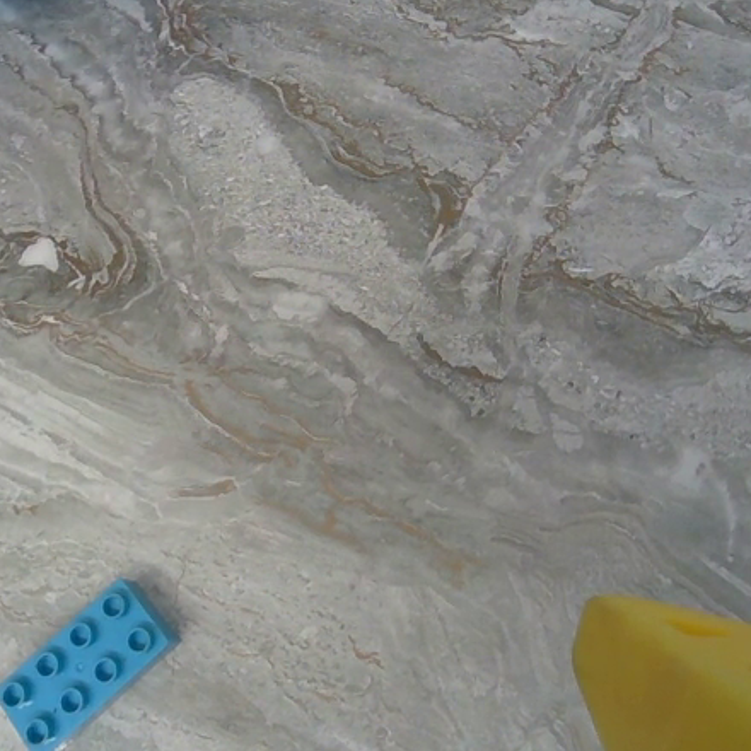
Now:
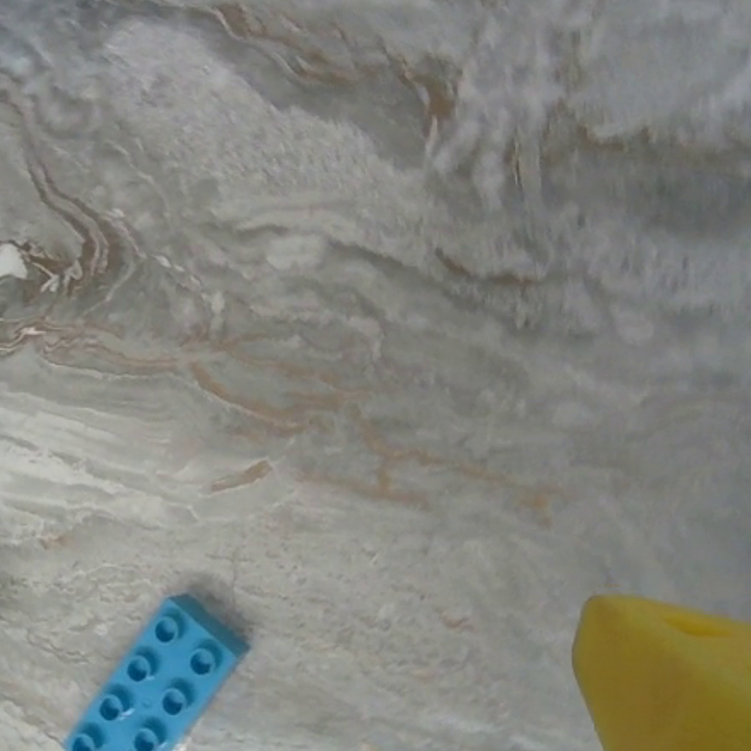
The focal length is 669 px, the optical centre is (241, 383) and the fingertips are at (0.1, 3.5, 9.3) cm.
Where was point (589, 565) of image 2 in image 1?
[489, 628]
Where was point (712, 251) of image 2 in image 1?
[642, 389]
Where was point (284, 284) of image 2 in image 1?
[282, 332]
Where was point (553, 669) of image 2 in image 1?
[440, 712]
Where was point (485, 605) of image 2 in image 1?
[394, 645]
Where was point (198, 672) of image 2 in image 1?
[133, 648]
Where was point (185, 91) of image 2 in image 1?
[235, 147]
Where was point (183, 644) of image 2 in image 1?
[125, 621]
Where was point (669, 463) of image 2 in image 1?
[572, 556]
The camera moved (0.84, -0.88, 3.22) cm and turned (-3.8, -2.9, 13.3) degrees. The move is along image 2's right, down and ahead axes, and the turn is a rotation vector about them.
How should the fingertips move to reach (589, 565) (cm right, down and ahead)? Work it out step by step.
Same point in image 1: (489, 628)
Lens distortion: small
Corrected for the turn = (489, 628) rotated by (3.8, 2.9, -13.3) degrees = (568, 517)
Disparity in y = 517 - 565 = -48 px
Pixels from centre = 517 - 383 = 134 px
Depth = (focal length × move down - pixels from centre × move ahead) / disparity = (669 × (-0.88) - 134 × 3.22) / (-48) = (-588.72 - 431.48) / (-48) = -1020.2 / (-48) = 21.3 cm
Right of the camera ≈ 11.3 cm
Down from the camera ≈ 5.9 cm
From the fingertips = (right, down, depth) - fingertips = (11.3, 5.9, 21.3) - (0.1, 3.5, 9.3) = (11.2, 2.4, 12.0) cm
If I closed now, would that point be between the fingertips? no
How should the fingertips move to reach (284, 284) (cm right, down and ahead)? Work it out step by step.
Same point in image 1: (282, 332)
Lens distortion: small
Corrected for the turn = (282, 332) rotated by (3.8, 2.9, -13.3) degrees = (298, 275)
Disparity in x = 298 - 284 = 14 px
Pixels from centre = 298 - 241 = 57 px
Depth = (focal length × move right - pixels from centre × move ahead) / disparity = (669 × 0.84 - 57 × 3.22) / 14 = (561.96 - 183.54) / 14 = 378.42 / 14 = 27.0 cm
Right of the camera = (x - centre x) × depth / focal length = (284 - 241) × 27.0 / 669 = 1.7 cm
Down from the camera = (y - centre y) × depth / focal length = (284 - 383) × 27.0 / 669 = -4.0 cm
From the fingertips = (right, down, depth) - fingertips = (1.7, -4.0, 27.0) - (0.1, 3.5, 9.3) = (1.6, -7.5, 17.7) cm
If I closed now, would that point be between the fingertips? no
